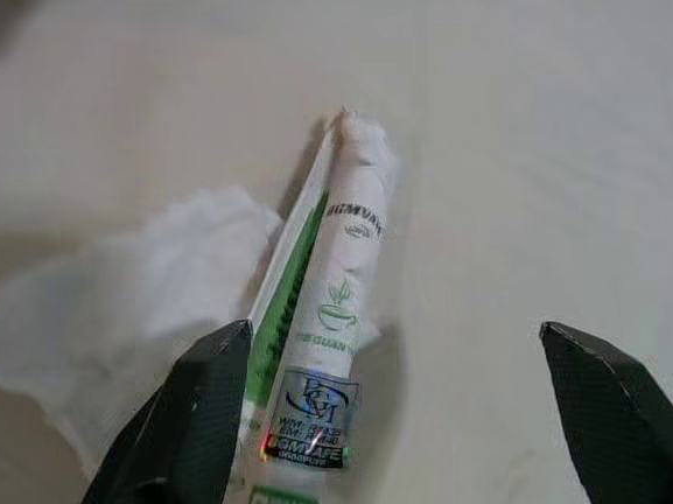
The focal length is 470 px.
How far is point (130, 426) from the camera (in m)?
0.072
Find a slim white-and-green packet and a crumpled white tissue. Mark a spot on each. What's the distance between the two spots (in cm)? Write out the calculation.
Slim white-and-green packet: at (335, 305), depth ≈ 13.0 cm
Crumpled white tissue: at (114, 316), depth ≈ 11.1 cm
Offset in the image plane ≈ 5.1 cm
Depth offset = 13.0 − 11.1 = 1.9 cm
Straight-line distance = √(offset in the image plane² + depth offset²) = √(5.1² + 1.9²) = 5.4 cm
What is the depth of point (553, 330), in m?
0.105
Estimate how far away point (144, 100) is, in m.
0.140
